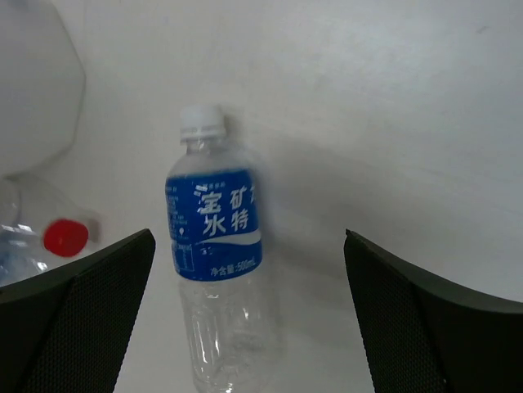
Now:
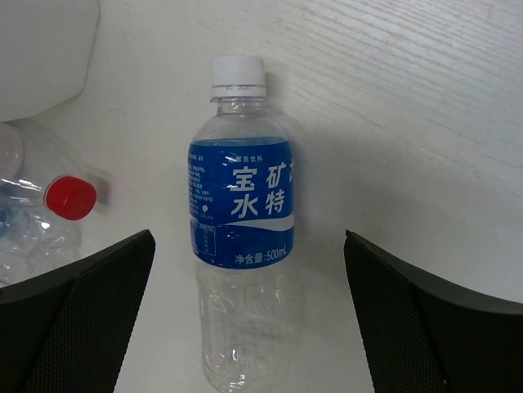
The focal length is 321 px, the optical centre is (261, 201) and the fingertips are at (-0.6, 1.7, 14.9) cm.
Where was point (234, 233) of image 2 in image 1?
[207, 248]
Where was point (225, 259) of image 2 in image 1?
[202, 273]
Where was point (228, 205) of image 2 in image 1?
[200, 226]
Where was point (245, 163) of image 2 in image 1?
[211, 189]
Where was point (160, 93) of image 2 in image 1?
[141, 142]
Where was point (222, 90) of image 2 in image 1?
[189, 133]
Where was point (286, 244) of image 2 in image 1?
[254, 256]
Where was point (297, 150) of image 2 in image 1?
[256, 176]
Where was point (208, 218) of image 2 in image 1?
[185, 238]
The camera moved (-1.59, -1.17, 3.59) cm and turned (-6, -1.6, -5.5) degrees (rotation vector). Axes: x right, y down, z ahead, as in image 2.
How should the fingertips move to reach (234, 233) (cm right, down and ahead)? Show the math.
In image 1: (207, 248)
Lens distortion: small
Without the rotation = (207, 248) rotated by (6, 1.6, 5.5) degrees = (214, 209)
Parallax in y = 209 - 233 = -24 px
Pixels from centre = 209 - 201 = 8 px
Depth = (focal length * move down - pixels from centre * move ahead) / parallax = (321 * (-1.17) - 8 * 3.59) / (-24) = (-375.57 - 28.72) / (-24) = -404.29 / (-24) = 16.8 cm
Right of the camera = (x - centre x) * depth / focal length = (234 - 261) * 16.8 / 321 = -1.4 cm
Down from the camera = (y - centre y) * depth / focal length = (233 - 201) * 16.8 / 321 = 1.7 cm
From the fingertips = (right, down, depth) - fingertips = (-1.4, 1.7, 16.8) - (-0.6, 1.7, 14.9) = (-0.8, 0.0, 1.9) cm
Between the fingers? maybe
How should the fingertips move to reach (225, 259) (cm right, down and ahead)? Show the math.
In image 1: (202, 273)
Lens distortion: small
Without the rotation = (202, 273) rotated by (6, 1.6, 5.5) degrees = (207, 233)
Parallax in y = 233 - 259 = -26 px
Pixels from centre = 233 - 201 = 32 px
Depth = (focal length * move down - pixels from centre * move ahead) / parallax = (321 * (-1.17) - 32 * 3.59) / (-26) = (-375.57 - 114.88) / (-26) = -490.45 / (-26) = 18.9 cm
Right of the camera = (x - centre x) * depth / focal length = (225 - 261) * 18.9 / 321 = -2.1 cm
Down from the camera = (y - centre y) * depth / focal length = (259 - 201) * 18.9 / 321 = 3.4 cm
From the fingertips = (right, down, depth) - fingertips = (-2.1, 3.4, 18.9) - (-0.6, 1.7, 14.9) = (-1.5, 1.7, 4.0) cm
Between the fingers? no
